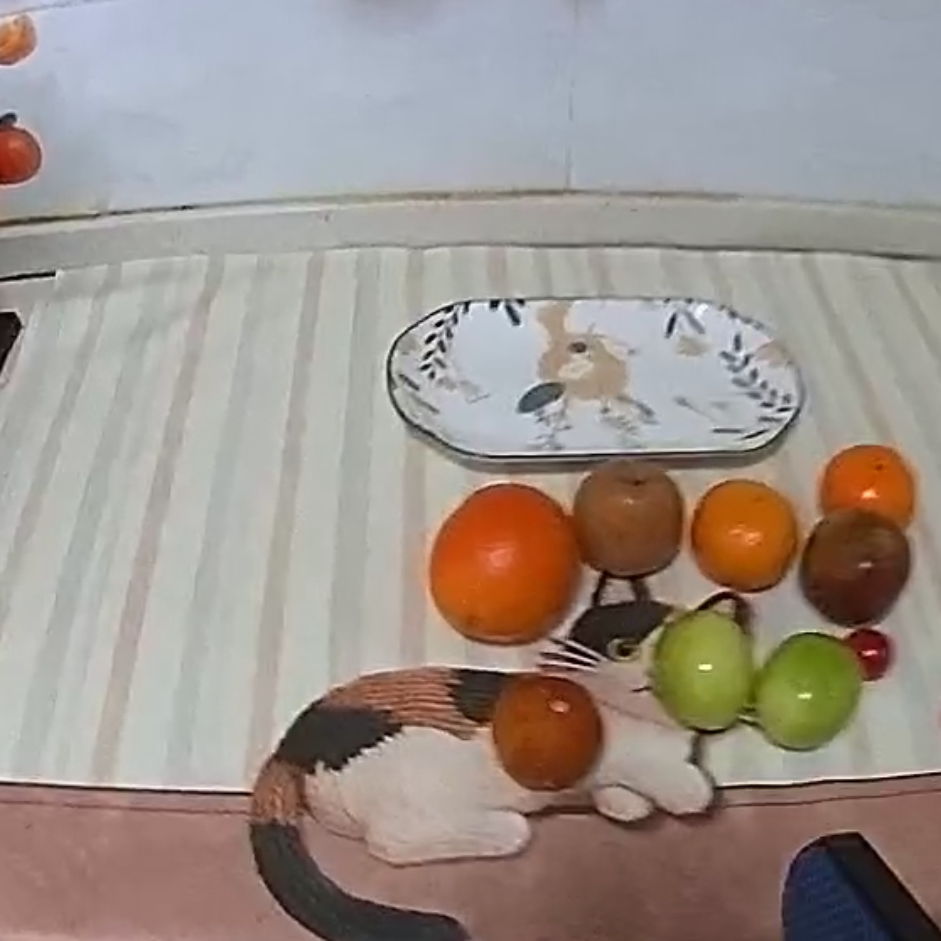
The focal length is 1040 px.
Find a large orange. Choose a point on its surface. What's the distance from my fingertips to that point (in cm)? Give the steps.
Where the fingertips would meet: pixel (350, 806), depth ≈ 13.1 cm
Large orange: pixel (501, 553), depth ≈ 51.9 cm
Ahead = object depth - fingertip depth = 51.9 - 13.1 = 38.8 cm
Right of the fingertips ≈ 7.6 cm
Down from the fingertips ≈ -2.6 cm
Straight-line distance = √(ahead² + right² + down²) = √(38.8² + 7.6² + (-2.6)²) = 39.6 cm
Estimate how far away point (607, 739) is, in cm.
51.1
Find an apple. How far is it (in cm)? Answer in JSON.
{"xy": [811, 683], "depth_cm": 47.7}
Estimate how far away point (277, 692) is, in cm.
54.6
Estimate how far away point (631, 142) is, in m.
0.738
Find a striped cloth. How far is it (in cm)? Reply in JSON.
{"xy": [193, 515], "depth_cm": 63.5}
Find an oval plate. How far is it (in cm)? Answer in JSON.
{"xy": [493, 378], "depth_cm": 68.6}
